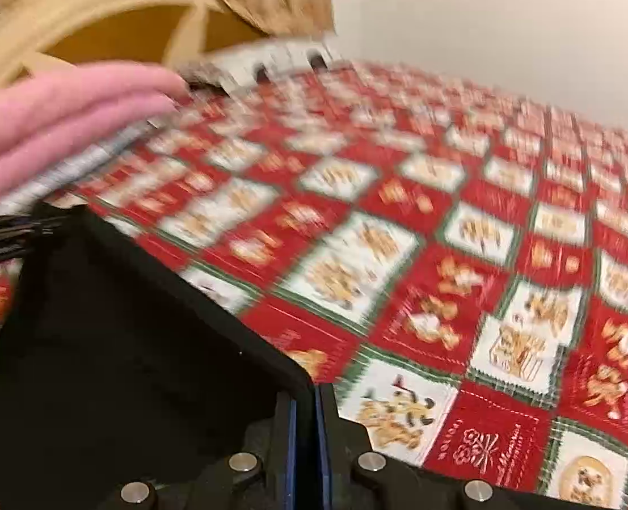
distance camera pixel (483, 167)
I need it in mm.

505 millimetres

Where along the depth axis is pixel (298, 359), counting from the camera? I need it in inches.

10.2 inches

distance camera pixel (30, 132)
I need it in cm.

46.8 centimetres

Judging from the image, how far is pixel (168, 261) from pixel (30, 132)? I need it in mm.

462 millimetres

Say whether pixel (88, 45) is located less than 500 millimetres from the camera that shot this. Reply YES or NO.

NO

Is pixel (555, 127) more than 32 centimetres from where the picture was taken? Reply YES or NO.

YES

